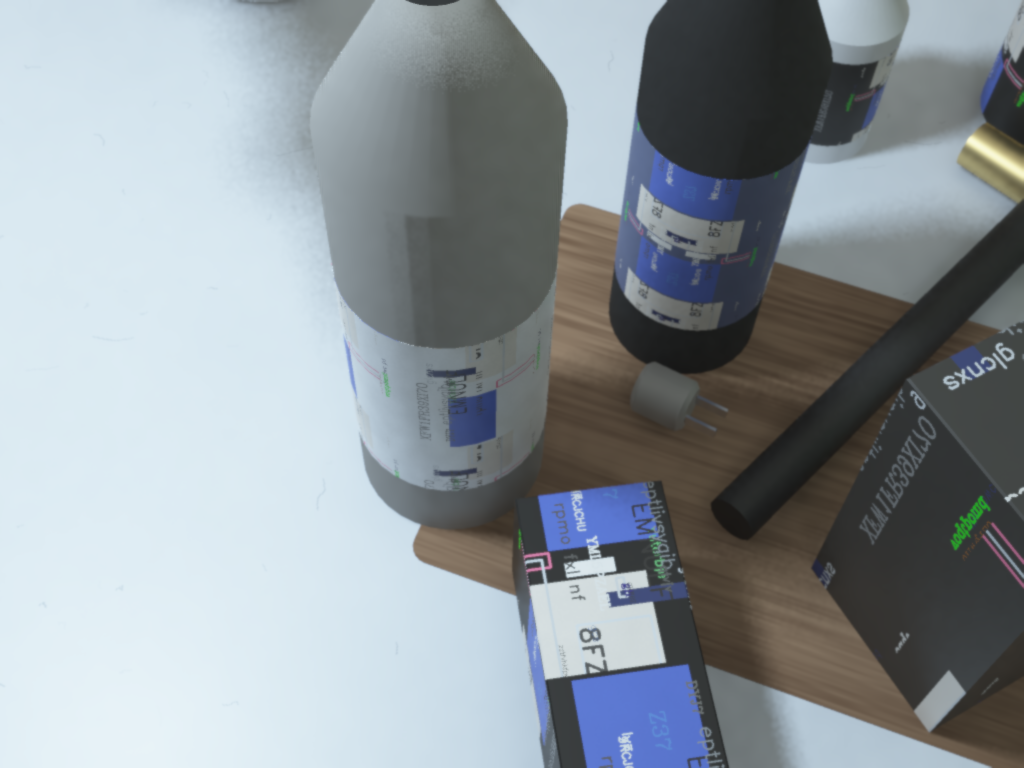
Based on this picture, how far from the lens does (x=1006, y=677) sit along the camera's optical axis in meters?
0.567

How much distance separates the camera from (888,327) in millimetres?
696

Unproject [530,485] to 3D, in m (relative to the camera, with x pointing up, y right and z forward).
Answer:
(-0.048, 0.009, 0.638)

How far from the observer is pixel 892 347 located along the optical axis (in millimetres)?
659

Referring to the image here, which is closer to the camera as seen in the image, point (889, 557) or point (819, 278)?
point (889, 557)

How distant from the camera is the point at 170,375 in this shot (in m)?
0.674

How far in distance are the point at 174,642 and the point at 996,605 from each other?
348 millimetres

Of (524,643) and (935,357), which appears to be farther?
(935,357)

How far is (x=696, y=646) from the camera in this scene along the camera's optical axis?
525 mm

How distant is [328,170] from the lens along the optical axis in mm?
442

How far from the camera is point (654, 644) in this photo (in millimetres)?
525

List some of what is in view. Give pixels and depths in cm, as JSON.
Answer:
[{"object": "plug", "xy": [671, 399], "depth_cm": 64.0}]

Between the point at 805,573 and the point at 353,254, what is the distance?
27.9 centimetres

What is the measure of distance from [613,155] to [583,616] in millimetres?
317

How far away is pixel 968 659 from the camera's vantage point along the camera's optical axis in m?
0.525

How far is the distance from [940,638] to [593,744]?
0.150 metres

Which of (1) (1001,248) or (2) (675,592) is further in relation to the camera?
(1) (1001,248)

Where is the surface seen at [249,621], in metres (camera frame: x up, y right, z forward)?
(-0.108, -0.119, 0.605)
